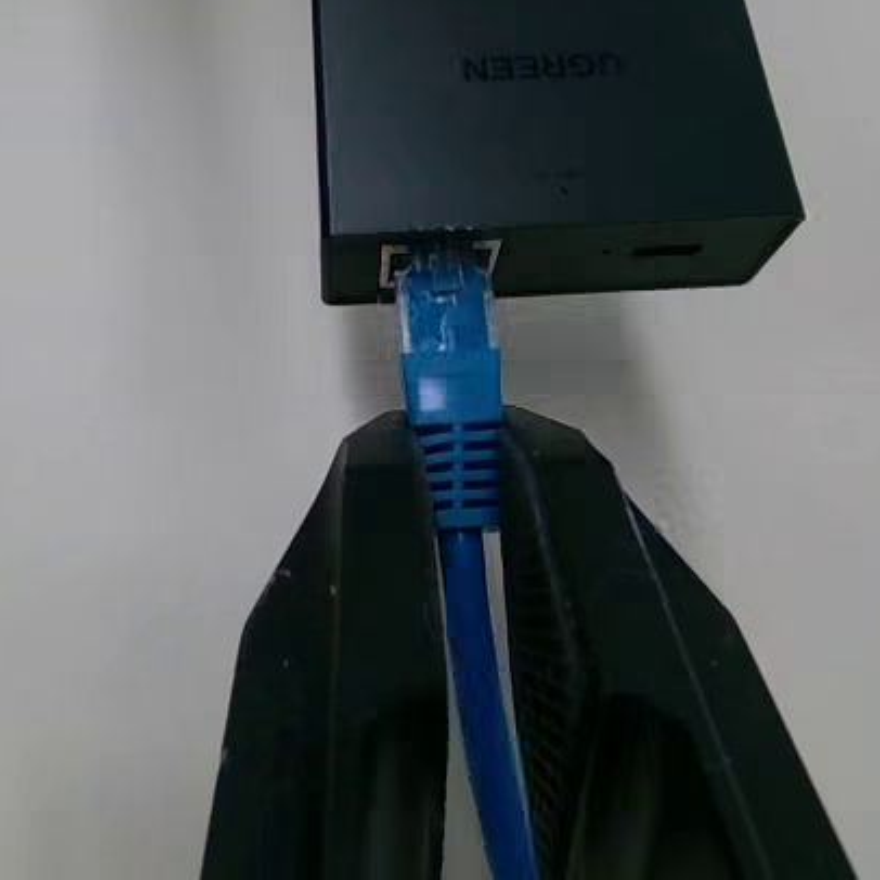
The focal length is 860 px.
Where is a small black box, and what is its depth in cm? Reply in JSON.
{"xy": [547, 98], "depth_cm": 9.8}
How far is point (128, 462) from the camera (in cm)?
14.8
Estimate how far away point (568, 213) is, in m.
0.094
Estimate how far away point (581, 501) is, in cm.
7.4
